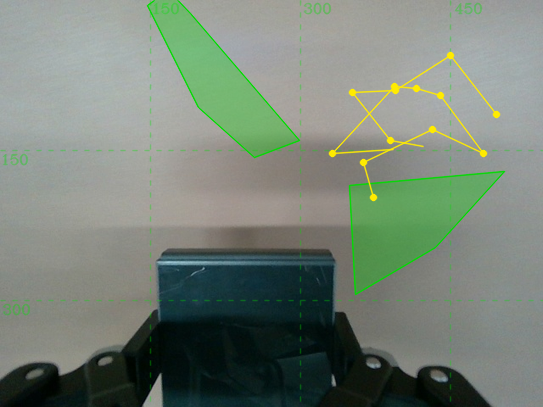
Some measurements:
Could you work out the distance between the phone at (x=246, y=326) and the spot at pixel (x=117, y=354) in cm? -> 4.8
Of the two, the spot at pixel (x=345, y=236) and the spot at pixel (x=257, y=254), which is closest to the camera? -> spot at pixel (x=257, y=254)
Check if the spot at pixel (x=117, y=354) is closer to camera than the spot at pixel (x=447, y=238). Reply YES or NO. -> YES
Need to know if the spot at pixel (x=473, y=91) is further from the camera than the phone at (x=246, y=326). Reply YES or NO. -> YES
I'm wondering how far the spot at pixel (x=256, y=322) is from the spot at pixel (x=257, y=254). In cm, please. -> 2.8
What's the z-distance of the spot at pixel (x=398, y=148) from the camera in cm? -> 19.5
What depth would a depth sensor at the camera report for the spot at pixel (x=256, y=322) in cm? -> 13.5
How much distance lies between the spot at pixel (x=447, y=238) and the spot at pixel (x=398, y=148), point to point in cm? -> 7.0
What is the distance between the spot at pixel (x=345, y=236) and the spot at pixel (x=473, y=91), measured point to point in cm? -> 11.2
